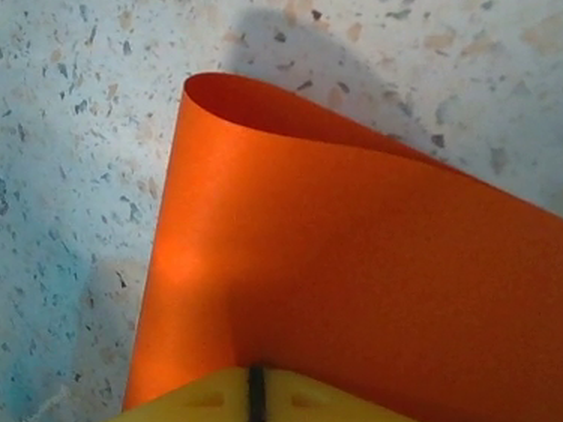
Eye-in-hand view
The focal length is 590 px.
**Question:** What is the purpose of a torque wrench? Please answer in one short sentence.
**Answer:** A torque wrench is used to tighten a fastener to a specified torque.

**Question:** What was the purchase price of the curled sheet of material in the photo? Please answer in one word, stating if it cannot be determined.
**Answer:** Indeterminable

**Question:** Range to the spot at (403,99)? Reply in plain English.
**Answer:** Approximately 2.8 inches.

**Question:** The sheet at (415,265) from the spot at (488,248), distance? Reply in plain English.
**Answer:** Estimated: 0.4 inches.

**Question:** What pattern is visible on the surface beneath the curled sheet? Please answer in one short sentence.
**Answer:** The surface has a pattern of irregular speckles and chips scattered over a pale background.

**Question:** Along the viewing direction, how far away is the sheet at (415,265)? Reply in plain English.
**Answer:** 2.9 inches, roughly.

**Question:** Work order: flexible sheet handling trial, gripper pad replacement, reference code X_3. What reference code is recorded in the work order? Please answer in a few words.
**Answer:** Reference code X_3.

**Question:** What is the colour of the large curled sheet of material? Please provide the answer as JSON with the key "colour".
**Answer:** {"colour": "orange"}

